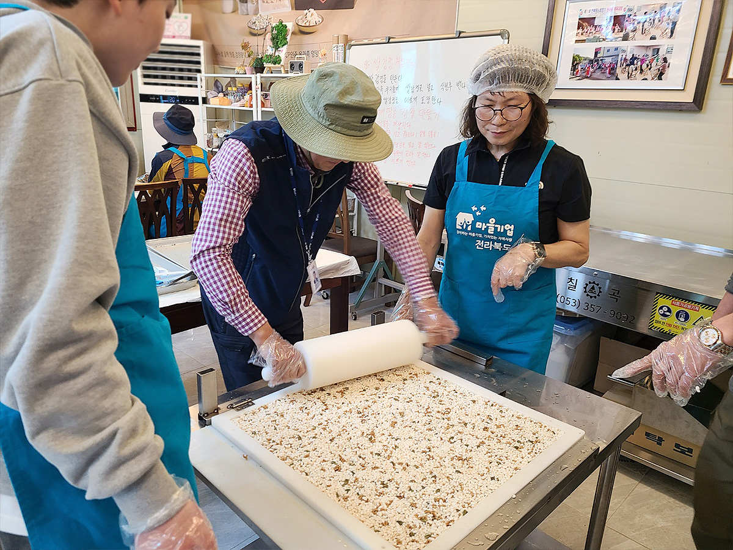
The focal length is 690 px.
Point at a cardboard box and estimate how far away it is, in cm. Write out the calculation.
Location: (655, 433)
Edges: (609, 389), (694, 465)
Size in the image = √((694 - 609)² + (465 - 389)²) = 114 px
True size ≈ 45.2 cm
Distance = focal length × true size / size in the image = 690 × 45.2 / 114 = 273.6 cm
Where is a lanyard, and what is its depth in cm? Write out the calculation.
Location: (300, 217)
Edges: (291, 165), (312, 260)
Size in the image = √((312 - 291)² + (260 - 165)²) = 97 px
True size ≈ 27.9 cm
Distance = focal length × true size / size in the image = 690 × 27.9 / 97 = 198.5 cm
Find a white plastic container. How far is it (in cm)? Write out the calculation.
Location: (575, 351)
Edges: (561, 381), (590, 319)
Size in the image = √((590 - 561)² + (381 - 319)²) = 68 px
True size ≈ 32.3 cm
Distance = focal length × true size / size in the image = 690 × 32.3 / 68 = 327.7 cm
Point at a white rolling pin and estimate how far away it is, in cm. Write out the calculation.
Location: (358, 353)
Edges: (262, 377), (425, 337)
Size in the image = √((425 - 262)² + (377 - 337)²) = 168 px
True size ≈ 44.0 cm
Distance = focal length × true size / size in the image = 690 × 44.0 / 168 = 180.7 cm
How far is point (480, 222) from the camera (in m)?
2.201
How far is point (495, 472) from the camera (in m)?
1.496
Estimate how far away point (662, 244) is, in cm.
322.6
